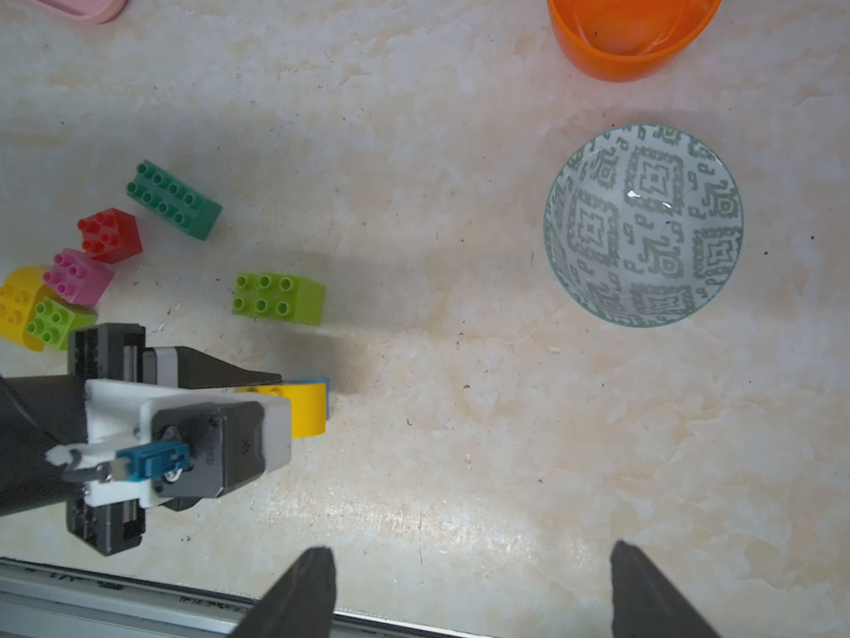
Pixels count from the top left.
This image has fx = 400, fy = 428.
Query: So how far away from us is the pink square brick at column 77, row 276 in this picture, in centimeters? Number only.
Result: 31.9
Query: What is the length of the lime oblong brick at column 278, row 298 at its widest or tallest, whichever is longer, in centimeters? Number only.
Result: 6.7
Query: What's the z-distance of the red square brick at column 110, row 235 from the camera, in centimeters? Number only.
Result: 31.7
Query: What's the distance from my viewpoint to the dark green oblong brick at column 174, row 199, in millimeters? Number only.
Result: 316
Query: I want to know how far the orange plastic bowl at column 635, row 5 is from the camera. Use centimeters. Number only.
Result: 28.3
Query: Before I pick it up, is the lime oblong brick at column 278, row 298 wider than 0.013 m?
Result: Yes
